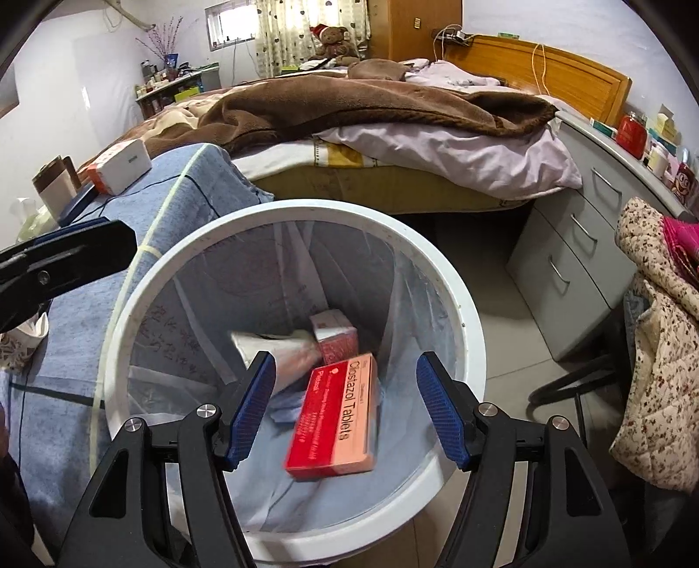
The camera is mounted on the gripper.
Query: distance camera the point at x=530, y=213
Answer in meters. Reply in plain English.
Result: About 0.626 m.
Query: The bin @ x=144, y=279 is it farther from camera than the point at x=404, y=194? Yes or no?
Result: no
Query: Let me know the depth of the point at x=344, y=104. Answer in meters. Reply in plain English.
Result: 0.489 m.
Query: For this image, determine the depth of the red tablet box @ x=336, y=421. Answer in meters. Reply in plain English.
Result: It's 0.174 m away.
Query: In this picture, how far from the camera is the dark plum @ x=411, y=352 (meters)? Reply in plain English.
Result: I'd need a view that shows the dark plum, and this one doesn't.
